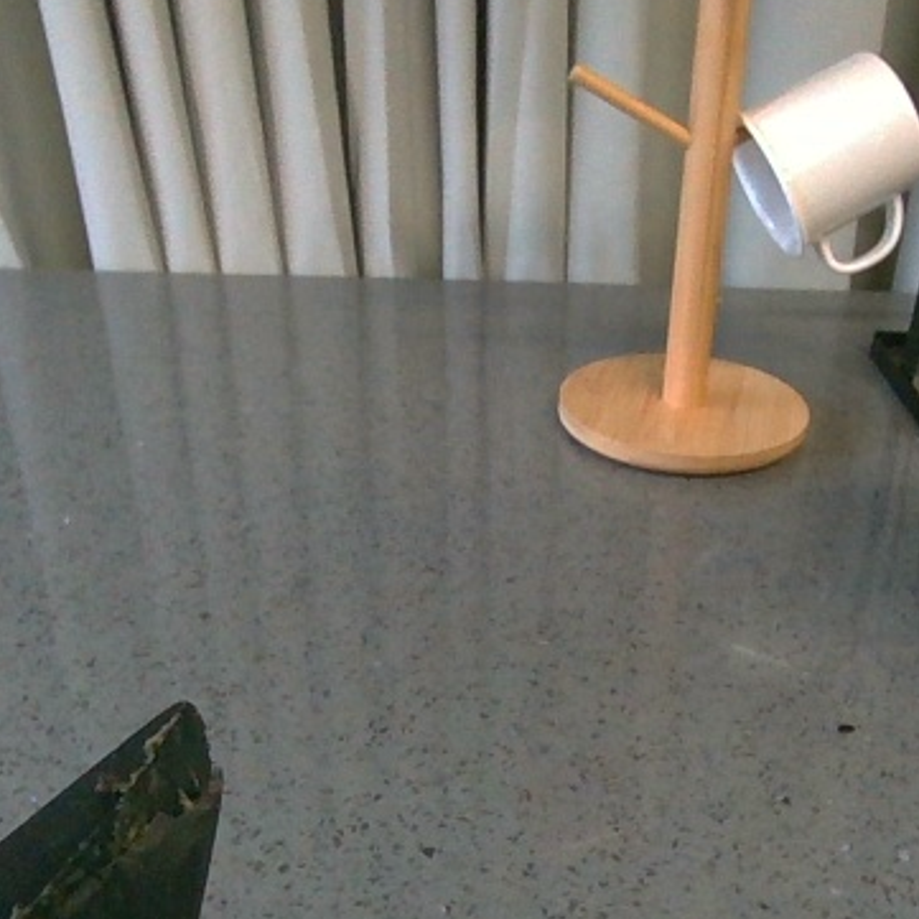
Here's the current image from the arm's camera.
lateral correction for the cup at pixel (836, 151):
Right
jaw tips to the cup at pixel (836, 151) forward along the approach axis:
0.38 meters
